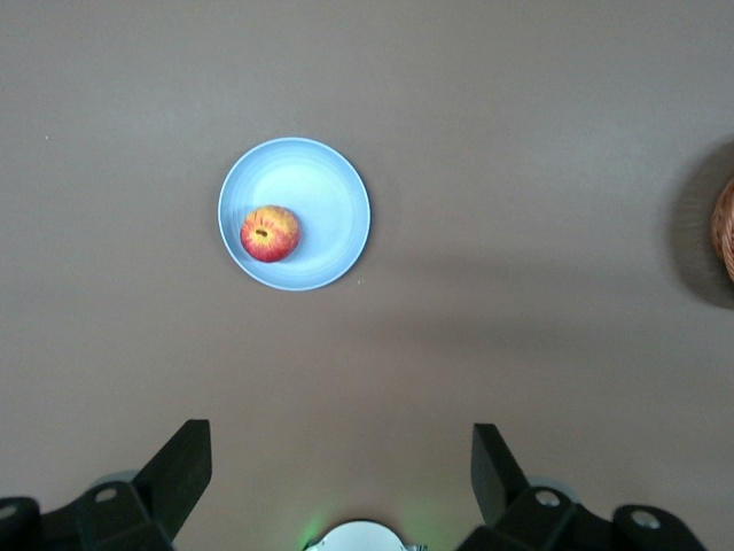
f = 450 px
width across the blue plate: 19.9 centimetres
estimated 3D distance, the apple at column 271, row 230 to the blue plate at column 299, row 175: 9.3 centimetres
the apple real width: 7.4 centimetres
